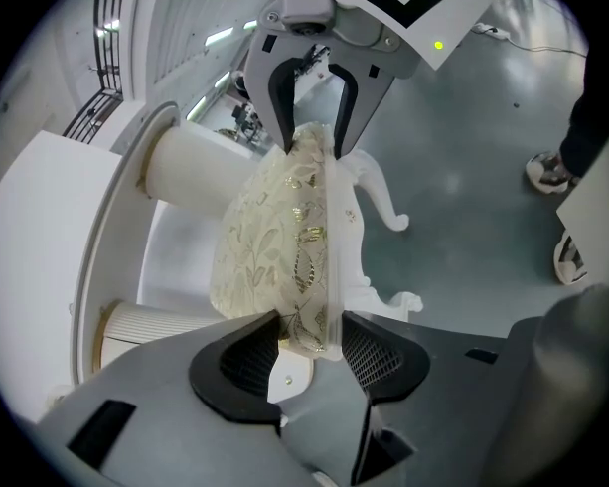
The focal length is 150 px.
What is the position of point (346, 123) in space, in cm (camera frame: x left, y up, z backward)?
(-3.5, 10.1, -10.3)

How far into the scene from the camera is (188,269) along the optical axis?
2.408ft

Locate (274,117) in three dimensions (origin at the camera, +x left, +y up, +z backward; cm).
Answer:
(2.6, 10.9, -10.6)

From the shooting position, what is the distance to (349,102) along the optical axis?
3.48 inches

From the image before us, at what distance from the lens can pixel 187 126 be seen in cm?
256.9

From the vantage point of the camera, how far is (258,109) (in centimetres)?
9.9

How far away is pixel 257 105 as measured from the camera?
9.6cm

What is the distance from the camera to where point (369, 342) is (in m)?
0.079

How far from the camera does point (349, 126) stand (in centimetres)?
10.5

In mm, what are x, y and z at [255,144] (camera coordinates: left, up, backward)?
(1405, 2833, -3712)

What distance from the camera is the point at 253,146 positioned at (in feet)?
12.237

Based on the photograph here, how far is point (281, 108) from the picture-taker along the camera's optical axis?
0.330ft
